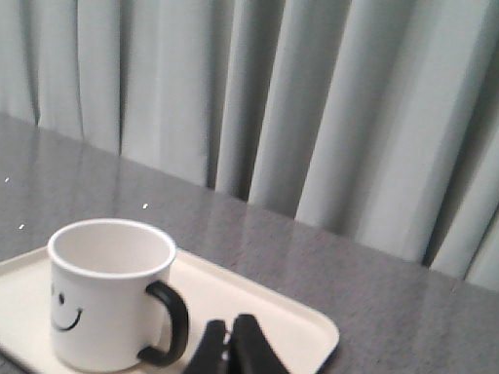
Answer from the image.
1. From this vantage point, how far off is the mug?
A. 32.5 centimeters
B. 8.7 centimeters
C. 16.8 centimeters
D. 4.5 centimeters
A
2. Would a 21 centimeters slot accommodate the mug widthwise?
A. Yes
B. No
A
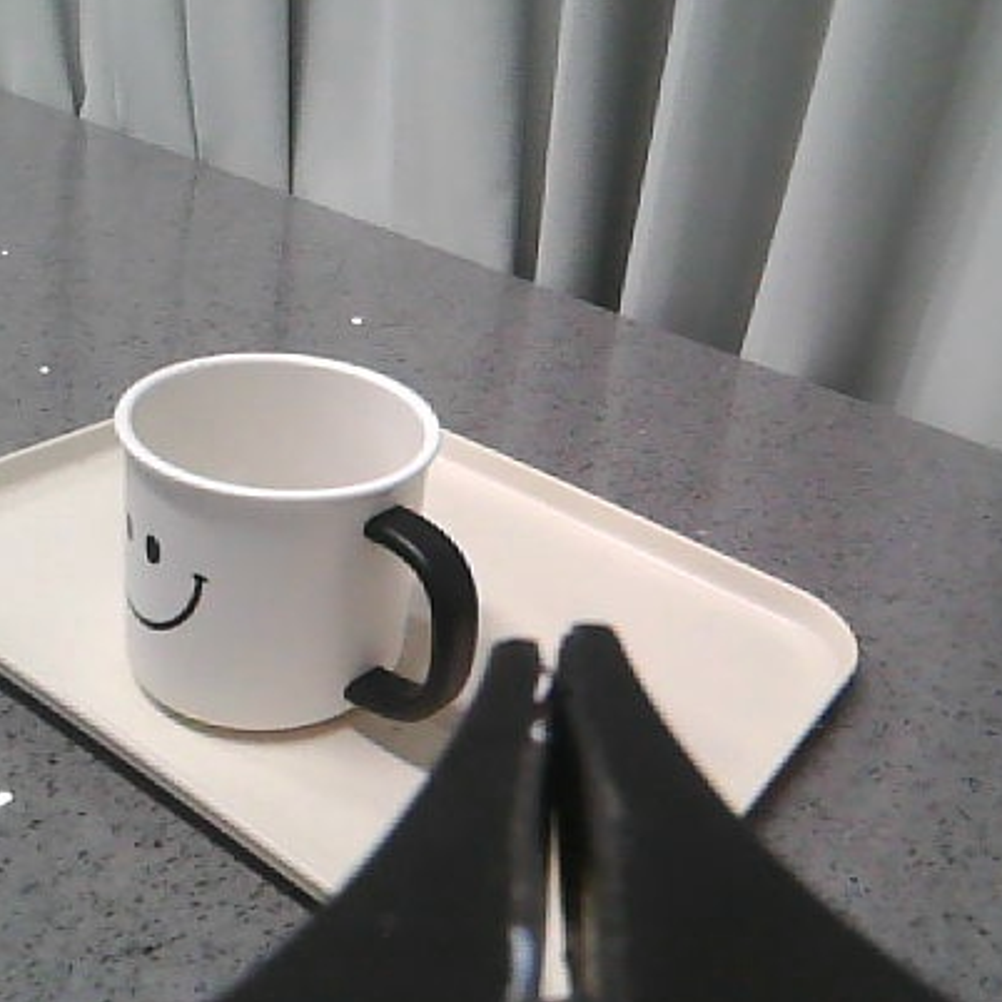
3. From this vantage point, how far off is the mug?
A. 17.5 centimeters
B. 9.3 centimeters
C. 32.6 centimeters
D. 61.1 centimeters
C
